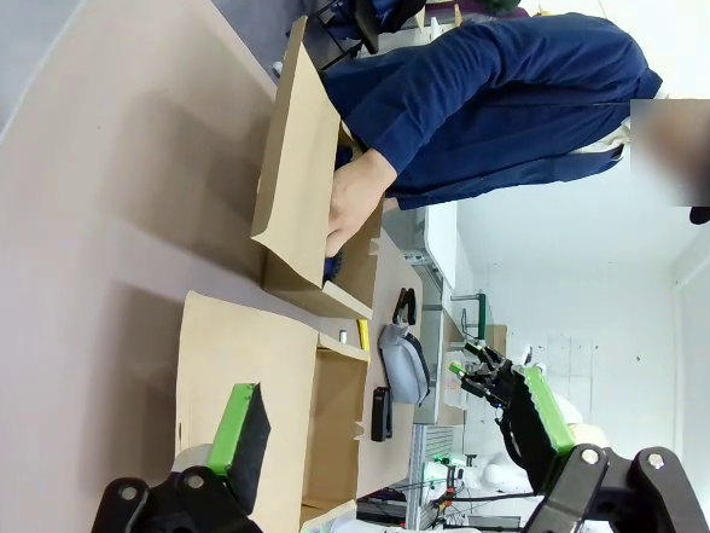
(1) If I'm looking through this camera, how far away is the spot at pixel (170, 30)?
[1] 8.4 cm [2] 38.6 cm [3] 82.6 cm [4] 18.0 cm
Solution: [2] 38.6 cm
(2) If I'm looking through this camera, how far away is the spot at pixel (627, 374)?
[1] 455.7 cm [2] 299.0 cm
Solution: [2] 299.0 cm
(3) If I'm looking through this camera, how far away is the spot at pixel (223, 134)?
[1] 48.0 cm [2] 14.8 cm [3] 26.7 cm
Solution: [1] 48.0 cm
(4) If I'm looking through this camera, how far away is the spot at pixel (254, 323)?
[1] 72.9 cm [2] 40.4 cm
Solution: [2] 40.4 cm
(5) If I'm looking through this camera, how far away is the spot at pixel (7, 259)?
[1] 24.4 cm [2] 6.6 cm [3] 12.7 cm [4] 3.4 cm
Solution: [1] 24.4 cm
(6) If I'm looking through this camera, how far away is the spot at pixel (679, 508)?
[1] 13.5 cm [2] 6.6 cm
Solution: [2] 6.6 cm
